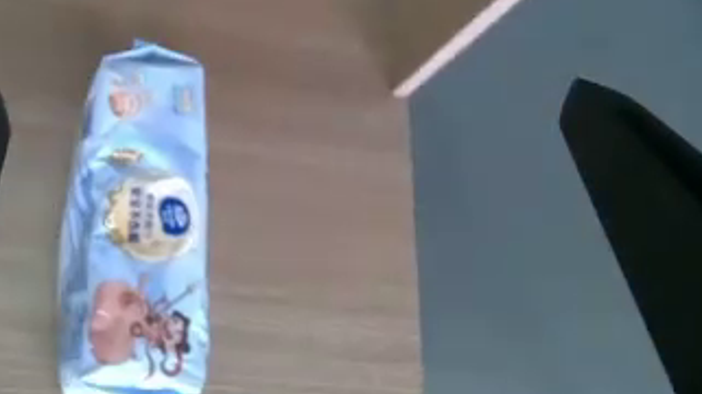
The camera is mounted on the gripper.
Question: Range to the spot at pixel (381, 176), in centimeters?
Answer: 62.6 centimeters

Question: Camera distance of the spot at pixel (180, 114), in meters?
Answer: 0.483 meters

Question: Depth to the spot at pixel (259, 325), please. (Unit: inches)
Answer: 21.1 inches

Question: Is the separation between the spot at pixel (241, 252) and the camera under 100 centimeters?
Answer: Yep

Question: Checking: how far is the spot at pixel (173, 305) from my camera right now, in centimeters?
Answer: 43.9 centimeters

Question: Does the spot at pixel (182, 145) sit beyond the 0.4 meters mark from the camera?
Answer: Yep

